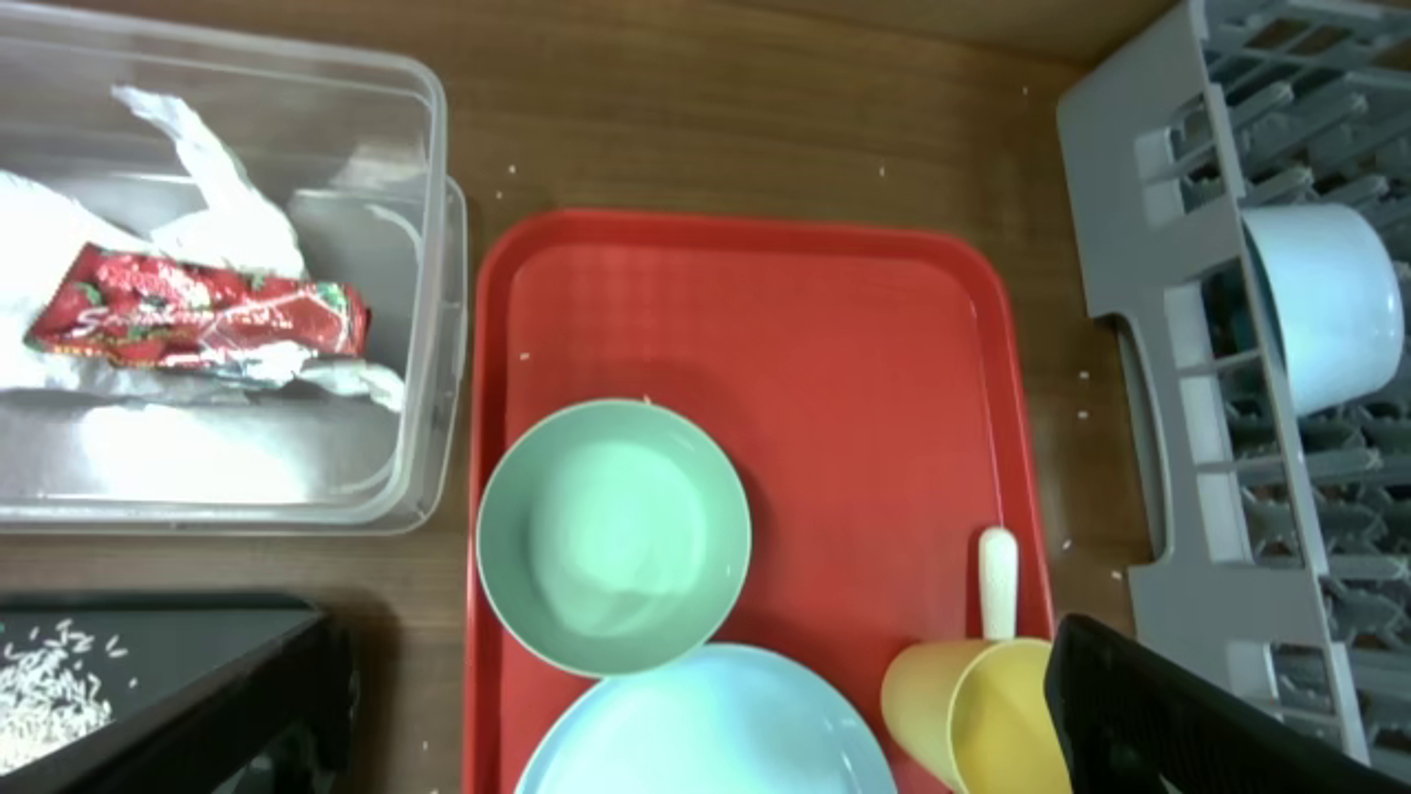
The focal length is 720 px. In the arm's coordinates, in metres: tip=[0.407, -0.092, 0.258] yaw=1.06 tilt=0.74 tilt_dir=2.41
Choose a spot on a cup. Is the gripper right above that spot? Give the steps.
Cup: pixel (1319, 252)
Spot straight below the gripper: (597, 605)
Offset right in the picture: about 0.324 m
Offset up in the picture: about 0.164 m
Picture right, in the arm's axes = (cos(yaw), sin(yaw)) = (cos(1.06), sin(1.06)) = (0.489, 0.872)
Picture up, in the arm's axes = (-sin(yaw), cos(yaw)) = (-0.872, 0.489)
Move = offset right * picture right + offset up * picture up = 0.324 * (0.489, 0.872) + 0.164 * (-0.872, 0.489) = (0.015, 0.363) m
Goal = tip + move = (0.407, -0.092) + (0.015, 0.363) = (0.422, 0.271) m
Length of the move = sqrt(0.015^2 + 0.363^2) = 0.363 m
Lined up (within 0.02 m)? 0.363 >= 0.02, so no
